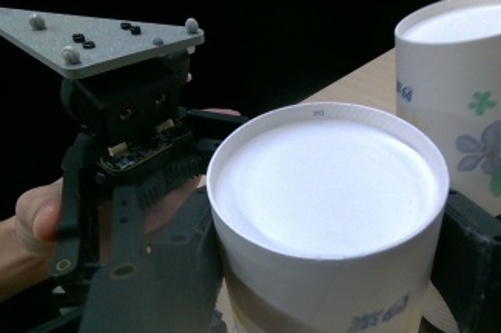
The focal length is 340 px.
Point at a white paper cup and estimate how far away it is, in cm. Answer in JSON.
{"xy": [327, 179], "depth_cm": 8.0}
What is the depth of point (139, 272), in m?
0.062
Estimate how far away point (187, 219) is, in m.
0.079
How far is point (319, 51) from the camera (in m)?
0.892
